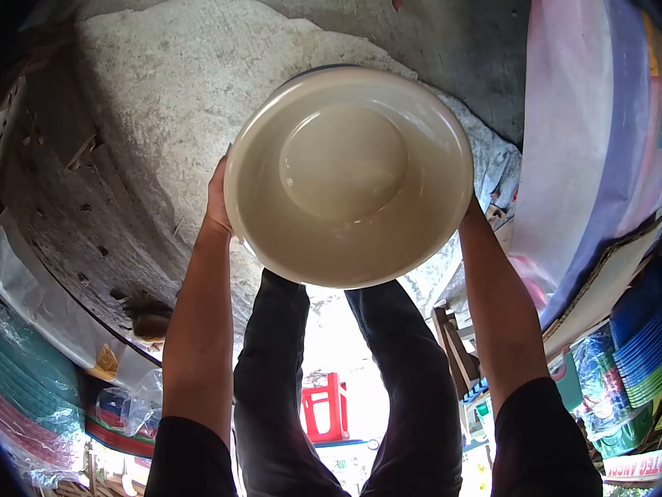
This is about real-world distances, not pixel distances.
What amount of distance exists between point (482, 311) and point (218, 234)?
35.2cm

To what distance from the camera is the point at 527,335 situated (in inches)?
8.25

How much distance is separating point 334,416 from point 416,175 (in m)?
1.445

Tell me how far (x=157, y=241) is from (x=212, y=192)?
0.474m

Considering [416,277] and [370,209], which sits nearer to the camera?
[370,209]

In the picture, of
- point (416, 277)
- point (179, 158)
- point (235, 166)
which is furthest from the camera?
point (416, 277)

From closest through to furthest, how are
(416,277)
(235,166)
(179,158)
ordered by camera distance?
(235,166) → (179,158) → (416,277)

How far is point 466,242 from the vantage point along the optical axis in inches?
13.36

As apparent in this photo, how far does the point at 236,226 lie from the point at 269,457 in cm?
34.7

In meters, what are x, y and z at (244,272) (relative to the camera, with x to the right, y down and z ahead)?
(-0.264, 0.072, 0.749)

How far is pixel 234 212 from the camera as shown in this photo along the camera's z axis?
30.1 cm

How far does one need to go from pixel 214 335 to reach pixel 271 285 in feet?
0.993

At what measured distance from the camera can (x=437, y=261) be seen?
0.799 m

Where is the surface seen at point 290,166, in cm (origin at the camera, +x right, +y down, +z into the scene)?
(-6.3, -12.7, 37.9)

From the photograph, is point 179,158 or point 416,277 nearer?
point 179,158

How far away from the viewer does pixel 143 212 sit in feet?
1.840

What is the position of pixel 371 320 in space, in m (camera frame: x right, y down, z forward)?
(0.081, 0.145, 0.496)

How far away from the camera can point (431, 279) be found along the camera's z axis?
85.9 cm

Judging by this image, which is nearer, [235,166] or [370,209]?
[235,166]

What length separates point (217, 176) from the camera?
0.302 m

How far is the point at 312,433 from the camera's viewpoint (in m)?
1.411

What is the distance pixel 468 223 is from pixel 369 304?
10.51 inches

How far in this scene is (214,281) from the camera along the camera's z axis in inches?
11.19
